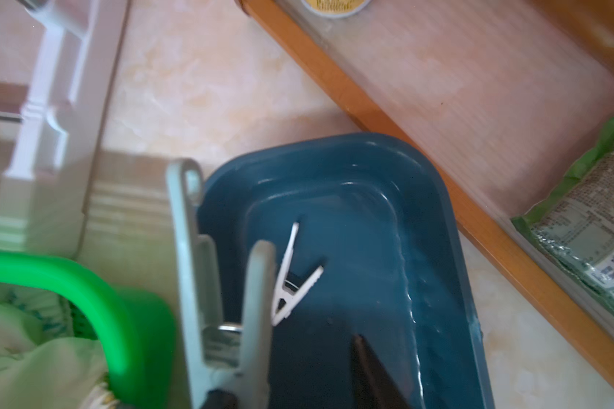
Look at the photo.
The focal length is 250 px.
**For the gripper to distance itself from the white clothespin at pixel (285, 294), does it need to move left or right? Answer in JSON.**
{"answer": "right"}

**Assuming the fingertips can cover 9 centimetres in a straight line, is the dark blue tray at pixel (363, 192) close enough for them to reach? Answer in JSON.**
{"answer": false}

